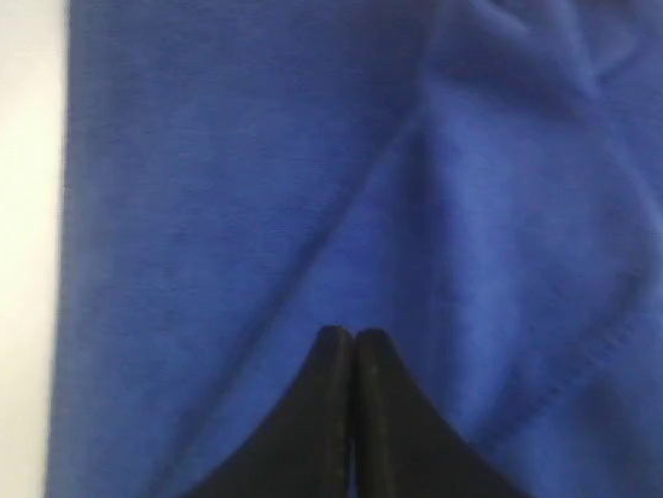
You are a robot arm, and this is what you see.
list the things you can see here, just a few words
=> blue cloth, dark gripper tips, pale surface
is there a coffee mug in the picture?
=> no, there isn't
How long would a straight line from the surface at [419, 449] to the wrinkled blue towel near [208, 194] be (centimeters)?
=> Around 15.1 centimeters, point to point.
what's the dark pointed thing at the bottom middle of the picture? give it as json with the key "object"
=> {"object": "gripper"}
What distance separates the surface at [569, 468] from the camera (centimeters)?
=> It's 20.8 centimeters away.
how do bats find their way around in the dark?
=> most bats make high-pitched sounds and listen for the echoes.
